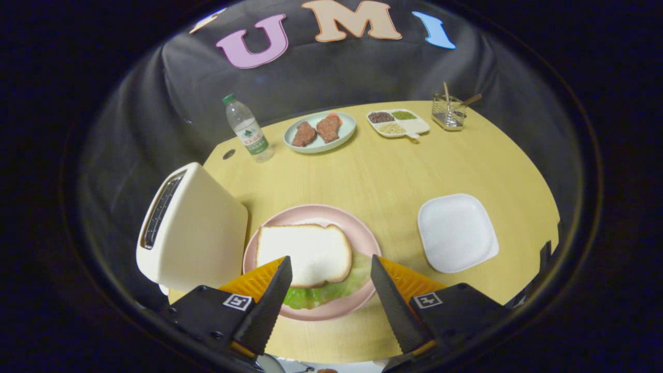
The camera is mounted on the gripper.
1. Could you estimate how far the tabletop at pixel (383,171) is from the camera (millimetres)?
about 340 mm
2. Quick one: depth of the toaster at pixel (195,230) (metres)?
about 0.163 m
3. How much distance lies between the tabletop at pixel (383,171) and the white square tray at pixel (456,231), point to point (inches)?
about 7.8 in
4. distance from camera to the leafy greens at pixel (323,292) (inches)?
about 7.6 in
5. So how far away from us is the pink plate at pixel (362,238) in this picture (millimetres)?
about 233 mm
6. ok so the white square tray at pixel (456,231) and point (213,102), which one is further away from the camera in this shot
point (213,102)
